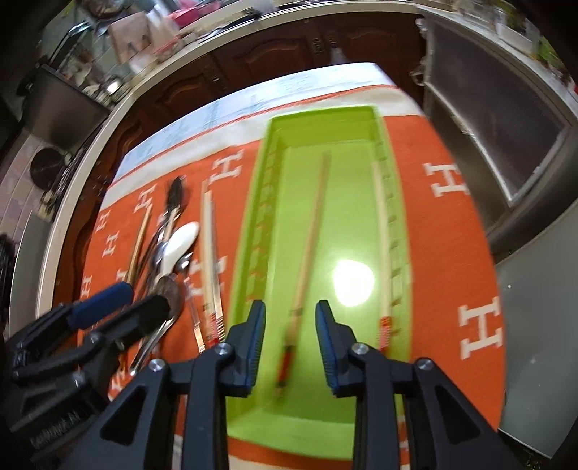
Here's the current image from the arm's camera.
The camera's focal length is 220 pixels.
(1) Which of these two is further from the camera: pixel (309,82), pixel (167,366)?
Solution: Pixel (309,82)
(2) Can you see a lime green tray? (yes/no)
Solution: Yes
